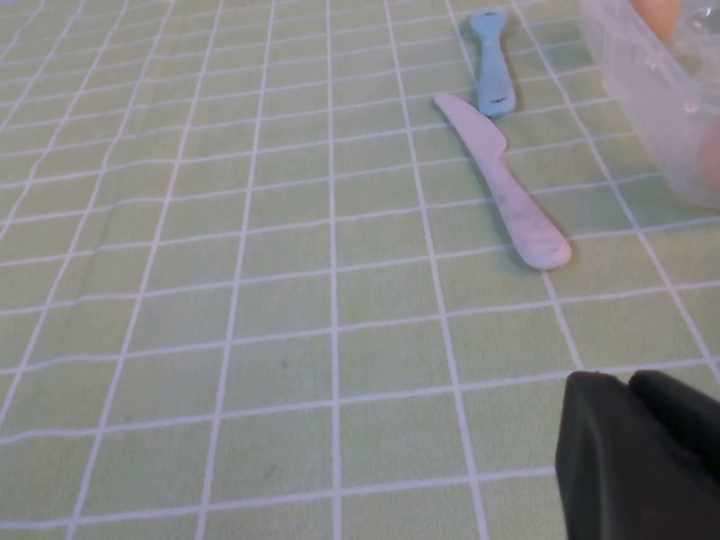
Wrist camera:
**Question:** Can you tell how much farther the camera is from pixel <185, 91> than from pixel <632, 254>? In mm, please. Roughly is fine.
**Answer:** The difference in camera distance, pixel <185, 91> minus pixel <632, 254>, is 207 millimeters.

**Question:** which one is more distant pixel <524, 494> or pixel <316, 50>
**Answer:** Between pixel <524, 494> and pixel <316, 50>, the one lying at greater depth is pixel <316, 50>.

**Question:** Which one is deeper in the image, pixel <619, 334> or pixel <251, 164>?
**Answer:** For pixel <251, 164> versus pixel <619, 334>, the deeper object is pixel <251, 164>.

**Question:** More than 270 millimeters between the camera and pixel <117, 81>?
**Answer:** yes

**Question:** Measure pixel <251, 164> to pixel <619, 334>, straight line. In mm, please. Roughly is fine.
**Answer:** Taking depth into account, pixel <251, 164> and pixel <619, 334> are 251 millimeters apart.

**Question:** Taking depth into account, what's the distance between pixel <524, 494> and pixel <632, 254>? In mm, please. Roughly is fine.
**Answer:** The straight-line distance between pixel <524, 494> and pixel <632, 254> is 137 millimeters.

